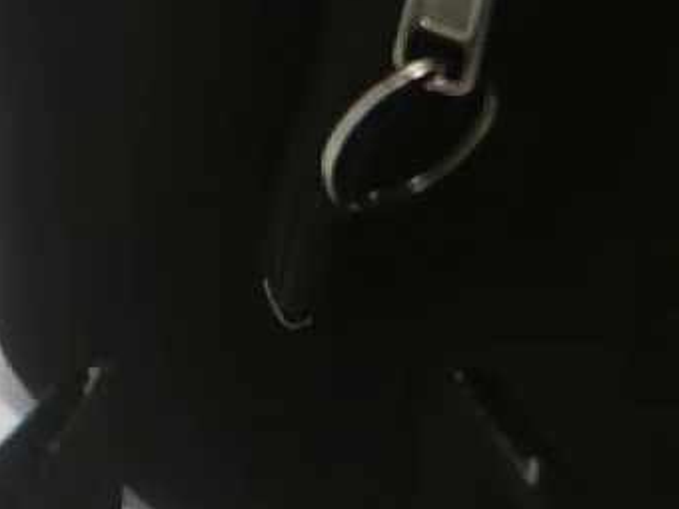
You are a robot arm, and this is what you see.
What's the camera's distance to pixel (168, 42) (meters)? Digits only. Answer: 0.137
Pixel (24, 328) or pixel (72, 436), which one's closer? Answer: pixel (72, 436)
Which object, pixel (32, 472) or pixel (250, 46), has more distance to the camera? Answer: pixel (250, 46)
From the camera's point of view, is pixel (460, 0) more than 0.05 m away? Return a boolean. Answer: True
What is the direct line distance between pixel (460, 0) and pixel (72, 436) (meters)? Digits only. Answer: 0.066
Where along the depth axis is pixel (234, 220), counting from the camera (meters)? Digits only. Answer: 0.155
Work out how far pixel (168, 42) is from pixel (250, 46). [meters] Digits only. Answer: 0.012
Not the pixel distance, the real one: how far is pixel (24, 328) from pixel (234, 220) (meters)? Digits only. Answer: 0.062
